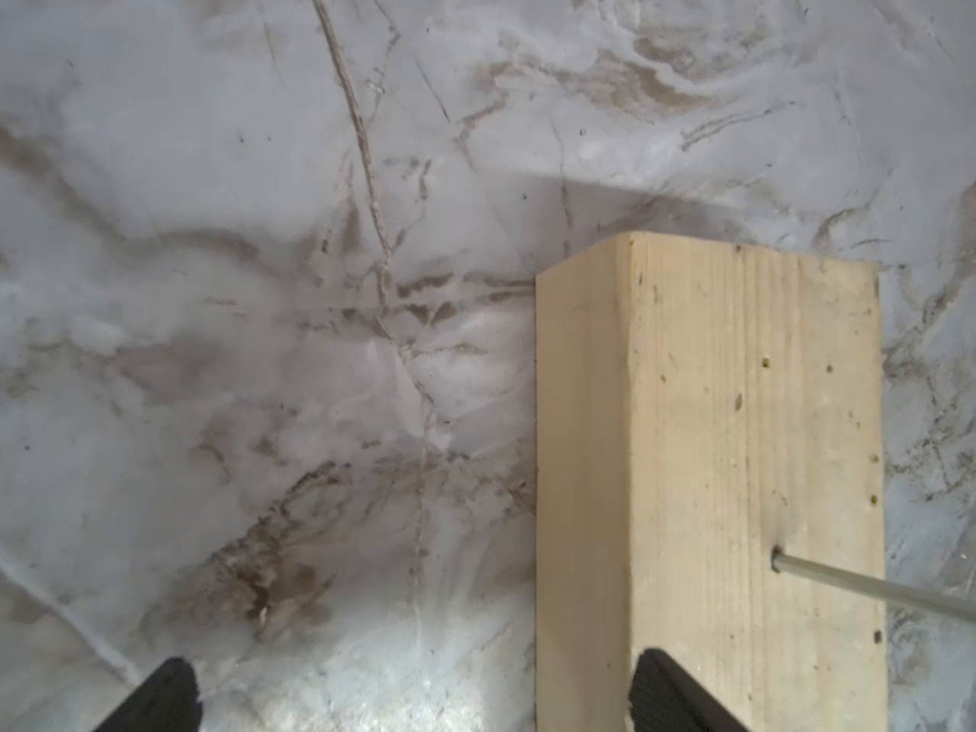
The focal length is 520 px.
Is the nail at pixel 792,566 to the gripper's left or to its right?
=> right
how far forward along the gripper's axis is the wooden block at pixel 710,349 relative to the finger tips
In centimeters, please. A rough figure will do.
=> 5 centimeters
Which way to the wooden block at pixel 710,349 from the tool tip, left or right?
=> right
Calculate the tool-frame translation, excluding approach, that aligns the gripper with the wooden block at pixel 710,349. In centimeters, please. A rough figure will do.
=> right by 7 centimeters, up by 4 centimeters
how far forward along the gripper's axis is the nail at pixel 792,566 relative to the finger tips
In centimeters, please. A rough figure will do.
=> 3 centimeters
